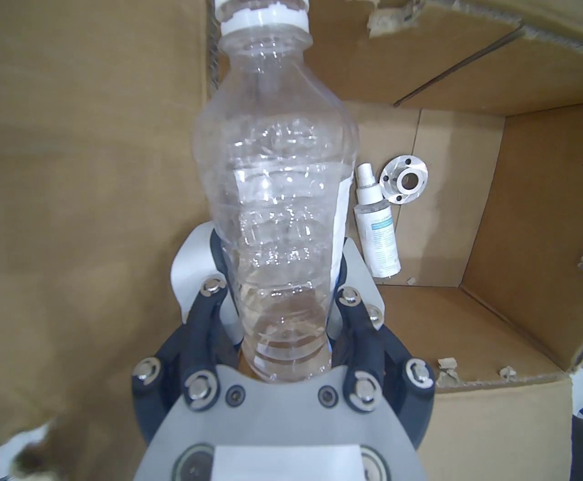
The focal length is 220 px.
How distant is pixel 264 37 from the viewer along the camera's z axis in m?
0.07

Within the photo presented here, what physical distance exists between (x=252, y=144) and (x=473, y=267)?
36.6 centimetres

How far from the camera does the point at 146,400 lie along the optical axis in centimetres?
6.1

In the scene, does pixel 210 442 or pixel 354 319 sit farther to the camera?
pixel 354 319

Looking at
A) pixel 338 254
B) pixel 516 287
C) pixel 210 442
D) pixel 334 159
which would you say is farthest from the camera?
pixel 516 287

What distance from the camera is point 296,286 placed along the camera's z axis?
3.74 inches

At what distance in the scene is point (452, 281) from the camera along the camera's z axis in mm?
313

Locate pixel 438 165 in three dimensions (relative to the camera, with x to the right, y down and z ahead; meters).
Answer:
(0.198, -0.099, 0.270)

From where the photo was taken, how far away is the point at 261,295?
0.10 meters

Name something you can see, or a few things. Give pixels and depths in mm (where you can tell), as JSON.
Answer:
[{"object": "round metal flange", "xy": [404, 179], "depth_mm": 266}, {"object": "small white spray bottle", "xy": [375, 227], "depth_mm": 271}, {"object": "clear plastic water bottle", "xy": [273, 191]}]

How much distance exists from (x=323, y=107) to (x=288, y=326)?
0.301ft

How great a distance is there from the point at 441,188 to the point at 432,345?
0.642ft

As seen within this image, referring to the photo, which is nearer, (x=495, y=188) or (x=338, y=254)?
(x=338, y=254)

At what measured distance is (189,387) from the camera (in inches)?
2.23

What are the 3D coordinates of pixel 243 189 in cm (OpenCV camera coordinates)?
(-1.4, -1.9, 7.7)

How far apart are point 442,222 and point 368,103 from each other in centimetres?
18.5

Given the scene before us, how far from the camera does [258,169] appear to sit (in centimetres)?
7.5

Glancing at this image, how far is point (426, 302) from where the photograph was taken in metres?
0.28
